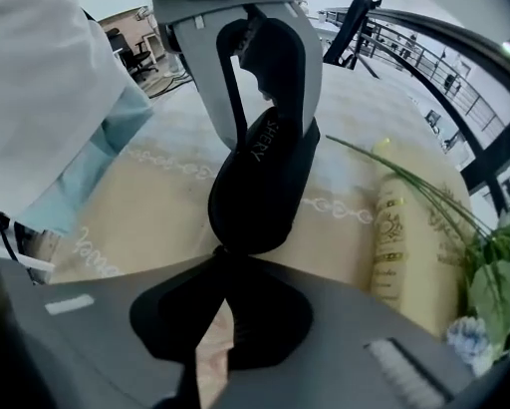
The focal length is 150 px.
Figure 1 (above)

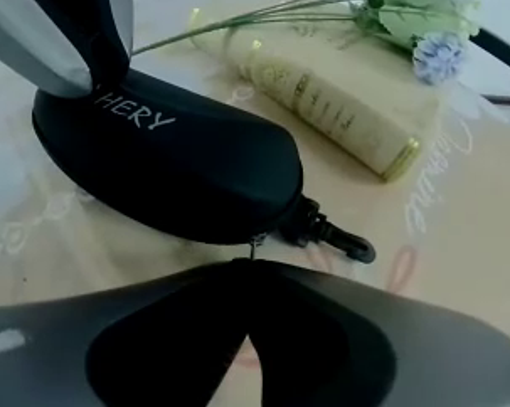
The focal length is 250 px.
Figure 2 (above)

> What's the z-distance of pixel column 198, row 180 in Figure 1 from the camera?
Maybe 155 millimetres.
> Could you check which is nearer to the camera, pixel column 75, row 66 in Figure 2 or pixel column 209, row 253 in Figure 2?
I'd say pixel column 75, row 66 in Figure 2.
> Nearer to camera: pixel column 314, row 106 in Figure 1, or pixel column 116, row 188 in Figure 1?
Pixel column 314, row 106 in Figure 1 is closer.
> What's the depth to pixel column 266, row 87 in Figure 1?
I'd estimate 105 millimetres.
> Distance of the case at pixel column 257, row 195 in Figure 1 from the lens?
Its depth is about 101 millimetres.
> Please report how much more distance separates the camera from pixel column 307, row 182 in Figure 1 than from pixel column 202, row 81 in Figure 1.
Approximately 90 millimetres.
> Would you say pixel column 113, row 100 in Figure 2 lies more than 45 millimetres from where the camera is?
yep
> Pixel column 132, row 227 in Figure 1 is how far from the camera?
Pixel column 132, row 227 in Figure 1 sits about 132 millimetres away.
